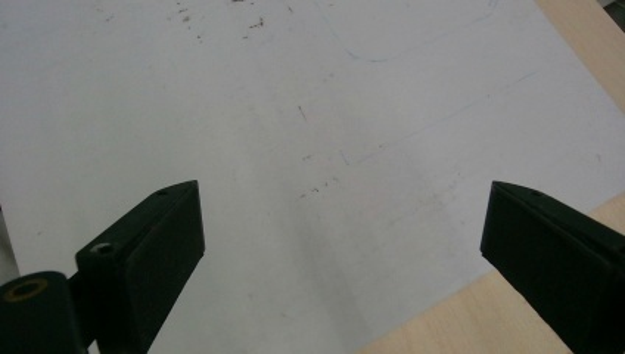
Please report how much more distance separates the camera from the white sheet located at (310, 133) than from the spot at pixel (574, 239). Reply in plain English.
by 199 millimeters
Please report how much more distance separates the camera from the spot at pixel (261, 252) than from the spot at pixel (155, 214). Reply in plain English.
by 163 millimeters
Which lies at a shorter distance from the camera: the spot at pixel (487, 61) or the spot at pixel (310, 207)? Reply in plain English.
That's the spot at pixel (310, 207).
If you stretched a string from the spot at pixel (487, 61) straight to the white sheet located at (310, 133), how long would it be? Reply in plain English.
Roughly 181 millimeters in a straight line.
